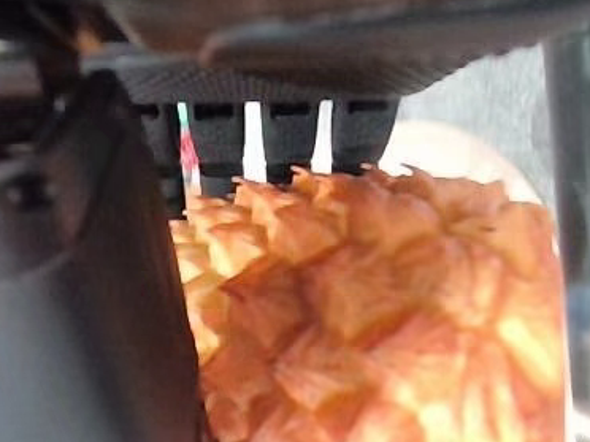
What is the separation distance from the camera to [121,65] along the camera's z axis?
0.071 metres

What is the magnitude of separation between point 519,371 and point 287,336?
4.5cm

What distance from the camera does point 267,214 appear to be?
0.103 m

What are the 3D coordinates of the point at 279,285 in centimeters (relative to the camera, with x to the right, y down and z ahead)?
(-0.3, 1.3, 9.4)

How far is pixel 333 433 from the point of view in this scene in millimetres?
88

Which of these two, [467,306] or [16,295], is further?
[467,306]

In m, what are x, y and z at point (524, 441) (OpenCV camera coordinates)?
(0.043, 0.042, 0.095)

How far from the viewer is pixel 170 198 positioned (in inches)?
4.88

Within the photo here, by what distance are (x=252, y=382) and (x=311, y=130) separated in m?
0.075

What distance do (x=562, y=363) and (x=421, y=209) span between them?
0.039 meters

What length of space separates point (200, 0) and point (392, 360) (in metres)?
0.070

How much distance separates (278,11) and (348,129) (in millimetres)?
79

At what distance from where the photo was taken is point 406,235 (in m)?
0.099

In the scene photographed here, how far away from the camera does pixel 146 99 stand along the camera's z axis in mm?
92

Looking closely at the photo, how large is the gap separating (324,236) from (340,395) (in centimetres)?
3.1

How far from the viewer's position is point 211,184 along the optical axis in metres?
0.145

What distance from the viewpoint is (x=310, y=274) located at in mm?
95

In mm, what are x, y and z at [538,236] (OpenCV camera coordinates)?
(49, 3, 104)

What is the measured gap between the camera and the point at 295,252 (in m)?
0.098

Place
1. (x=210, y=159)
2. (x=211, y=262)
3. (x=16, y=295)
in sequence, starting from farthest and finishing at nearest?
1. (x=210, y=159)
2. (x=211, y=262)
3. (x=16, y=295)

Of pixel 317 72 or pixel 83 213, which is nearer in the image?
pixel 83 213

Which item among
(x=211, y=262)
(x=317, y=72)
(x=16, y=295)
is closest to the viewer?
(x=16, y=295)
